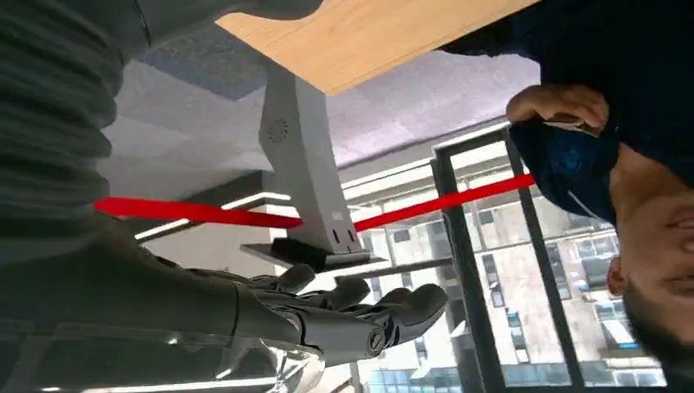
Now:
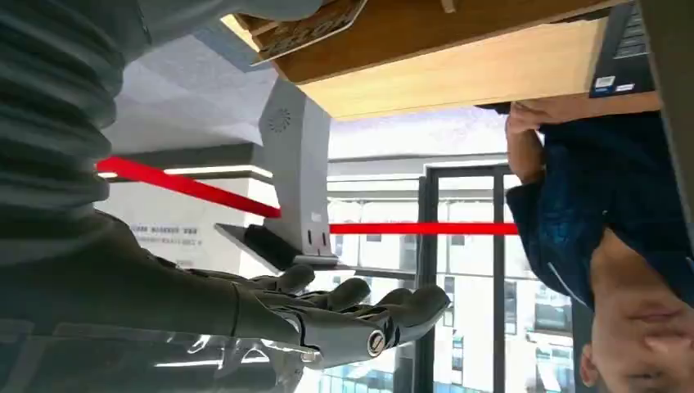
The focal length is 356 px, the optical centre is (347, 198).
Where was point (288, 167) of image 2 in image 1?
[297, 175]
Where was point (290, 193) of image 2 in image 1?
[306, 200]
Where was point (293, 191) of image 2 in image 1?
[308, 197]
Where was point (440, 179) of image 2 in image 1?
[452, 158]
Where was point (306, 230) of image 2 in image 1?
[330, 230]
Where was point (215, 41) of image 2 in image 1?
[200, 77]
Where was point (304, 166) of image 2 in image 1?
[313, 169]
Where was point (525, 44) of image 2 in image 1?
out of view
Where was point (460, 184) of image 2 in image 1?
[473, 158]
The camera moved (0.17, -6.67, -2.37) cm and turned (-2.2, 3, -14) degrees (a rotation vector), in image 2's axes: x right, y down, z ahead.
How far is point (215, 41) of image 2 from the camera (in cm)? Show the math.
Match in image 1: (200, 77)
Lens distortion: small
With the camera's turn undone = (200, 77) rotated by (2.2, -3, 14) degrees = (212, 23)
Shift in y = 23 − 41 = -18 px
Pixels from centre = 23 − 198 = -175 px
Depth = (focal length × move down − pixels from centre × move ahead) ÷ shift = (356 × (-6.67) − (-175) × (-2.37)) ÷ (-18) = (-2374.52 − 414.75) ÷ (-18) = -2789.27 ÷ (-18) = 155.0 cm
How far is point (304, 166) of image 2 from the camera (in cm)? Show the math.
Match in image 1: (313, 169)
Lens distortion: small
With the camera's turn undone = (313, 169) rotated by (2.2, -3, 14) degrees = (304, 145)
Shift in y = 145 − 166 = -21 px
Pixels from centre = 145 − 198 = -53 px
Depth = (focal length × move down − pixels from centre × move ahead) ÷ shift = (356 × (-6.67) − (-53) × (-2.37)) ÷ (-21) = (-2374.52 − 125.61) ÷ (-21) = -2500.13 ÷ (-21) = 119.1 cm
